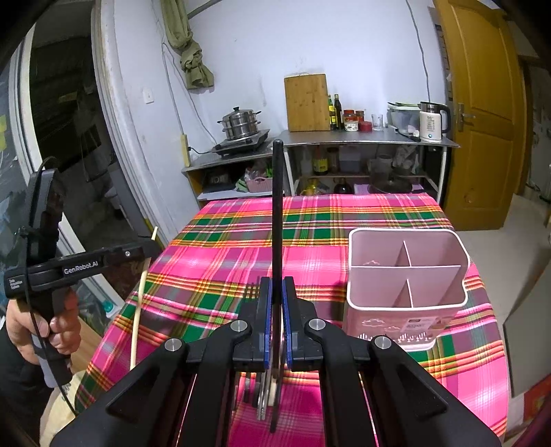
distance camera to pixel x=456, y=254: 19.0 cm
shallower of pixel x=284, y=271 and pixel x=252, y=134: Pixel x=284, y=271
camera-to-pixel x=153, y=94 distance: 101.1 cm
